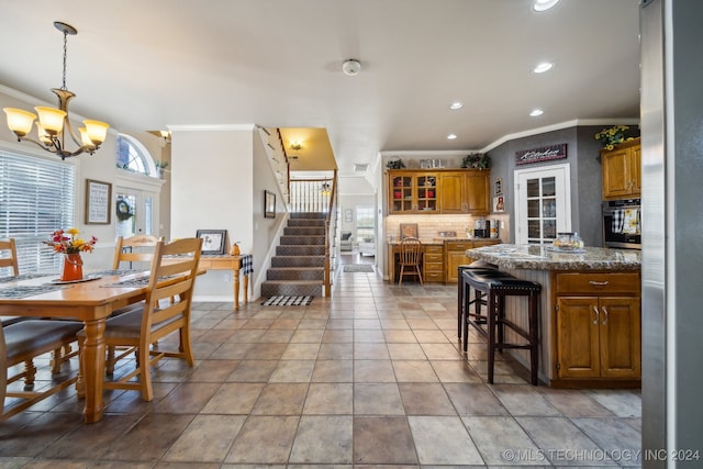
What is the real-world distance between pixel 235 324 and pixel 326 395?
1923 millimetres

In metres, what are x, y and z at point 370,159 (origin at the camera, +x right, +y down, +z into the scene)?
(0.49, -1.92, 7.23)

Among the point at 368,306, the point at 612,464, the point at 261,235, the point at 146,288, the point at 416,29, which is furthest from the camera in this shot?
the point at 261,235

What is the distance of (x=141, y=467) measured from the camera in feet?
4.39

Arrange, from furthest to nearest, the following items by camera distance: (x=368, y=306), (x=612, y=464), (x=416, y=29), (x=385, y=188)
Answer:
(x=385, y=188)
(x=368, y=306)
(x=416, y=29)
(x=612, y=464)

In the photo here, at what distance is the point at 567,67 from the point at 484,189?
10.1 feet

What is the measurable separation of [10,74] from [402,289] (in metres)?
5.80

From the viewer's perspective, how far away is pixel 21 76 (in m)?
3.05

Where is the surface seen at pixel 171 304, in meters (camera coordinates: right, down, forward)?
(-1.45, 0.57, 2.27)

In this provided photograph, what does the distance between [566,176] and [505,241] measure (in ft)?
4.77

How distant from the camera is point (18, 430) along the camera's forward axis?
1591 mm

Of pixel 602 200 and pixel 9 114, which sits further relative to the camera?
pixel 602 200

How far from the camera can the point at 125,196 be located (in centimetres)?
579

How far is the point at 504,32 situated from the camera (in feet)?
7.79

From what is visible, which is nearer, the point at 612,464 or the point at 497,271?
the point at 612,464

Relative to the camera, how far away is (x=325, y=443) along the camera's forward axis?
149 centimetres

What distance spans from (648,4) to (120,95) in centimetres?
475

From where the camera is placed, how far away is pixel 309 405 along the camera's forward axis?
71.3 inches

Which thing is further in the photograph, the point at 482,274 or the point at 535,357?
the point at 482,274

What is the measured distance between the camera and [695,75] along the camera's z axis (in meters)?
0.83

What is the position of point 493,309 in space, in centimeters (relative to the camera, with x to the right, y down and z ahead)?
(101, 53, 200)

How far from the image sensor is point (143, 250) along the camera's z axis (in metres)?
5.38

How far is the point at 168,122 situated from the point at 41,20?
2172mm
